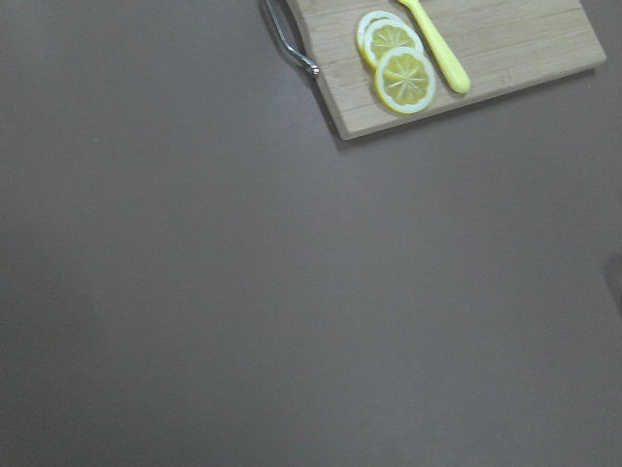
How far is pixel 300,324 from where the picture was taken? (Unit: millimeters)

360 mm.

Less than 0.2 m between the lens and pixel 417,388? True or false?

False.

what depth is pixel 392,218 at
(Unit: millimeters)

Depth: 401 mm.

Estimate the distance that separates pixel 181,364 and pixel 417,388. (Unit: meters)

Roughly 0.190 m.

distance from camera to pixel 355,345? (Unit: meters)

Maybe 0.368 m.

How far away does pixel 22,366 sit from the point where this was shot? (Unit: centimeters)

Looks like 30.5 cm.

